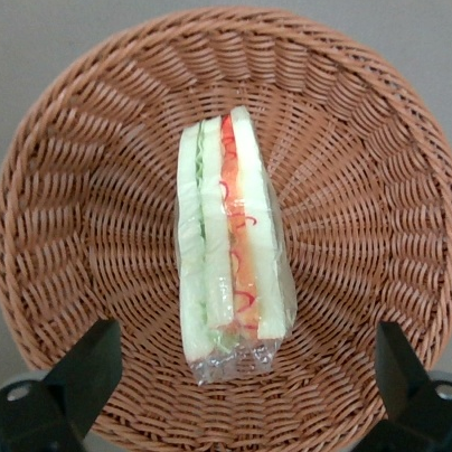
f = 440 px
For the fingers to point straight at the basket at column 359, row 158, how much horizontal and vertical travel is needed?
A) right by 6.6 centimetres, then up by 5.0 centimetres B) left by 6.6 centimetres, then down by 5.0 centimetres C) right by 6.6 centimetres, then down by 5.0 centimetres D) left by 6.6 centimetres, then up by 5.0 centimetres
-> A) right by 6.6 centimetres, then up by 5.0 centimetres
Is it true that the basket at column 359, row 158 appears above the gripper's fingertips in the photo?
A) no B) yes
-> B) yes
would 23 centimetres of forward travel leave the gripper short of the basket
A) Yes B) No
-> B) No
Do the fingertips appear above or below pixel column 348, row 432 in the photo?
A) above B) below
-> A) above
